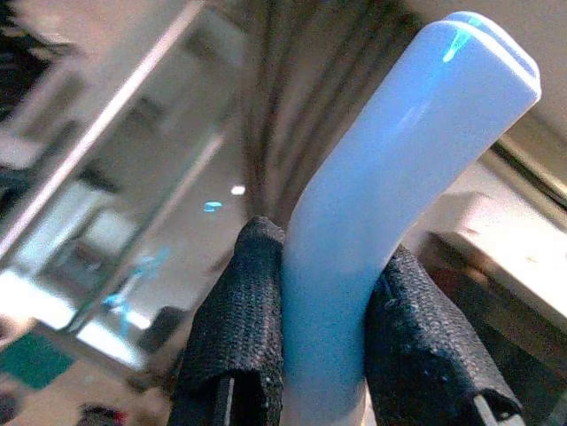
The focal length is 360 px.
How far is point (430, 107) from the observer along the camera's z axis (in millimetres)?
63

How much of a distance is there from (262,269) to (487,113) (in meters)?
0.05

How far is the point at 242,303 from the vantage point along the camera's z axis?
0.06 m

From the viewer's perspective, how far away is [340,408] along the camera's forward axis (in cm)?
7.8

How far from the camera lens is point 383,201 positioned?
0.214 ft

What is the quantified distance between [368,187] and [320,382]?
1.66 inches

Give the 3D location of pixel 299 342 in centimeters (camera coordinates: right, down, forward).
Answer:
(0.4, 2.7, 7.4)

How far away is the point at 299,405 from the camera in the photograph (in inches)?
3.11

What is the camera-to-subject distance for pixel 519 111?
6.6cm

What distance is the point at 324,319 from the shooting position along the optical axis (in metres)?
0.07

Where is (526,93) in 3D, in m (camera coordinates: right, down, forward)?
(0.044, -0.021, 0.064)

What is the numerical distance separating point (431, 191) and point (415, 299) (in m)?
0.02

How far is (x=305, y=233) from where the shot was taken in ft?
0.23

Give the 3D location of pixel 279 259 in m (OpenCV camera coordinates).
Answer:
(-0.001, 0.011, 0.077)

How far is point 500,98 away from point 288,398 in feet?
0.24

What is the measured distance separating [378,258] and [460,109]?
0.03 metres

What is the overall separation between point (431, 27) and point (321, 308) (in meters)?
0.06

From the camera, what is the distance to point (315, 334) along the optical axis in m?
0.07
